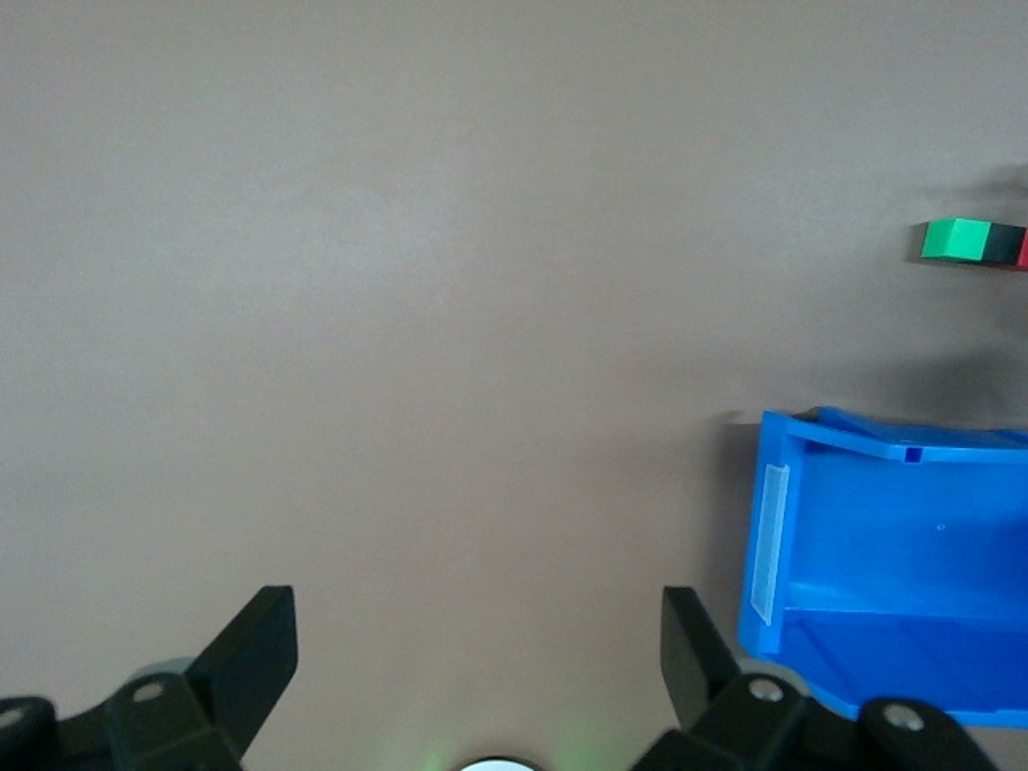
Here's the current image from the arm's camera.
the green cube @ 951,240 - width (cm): 3
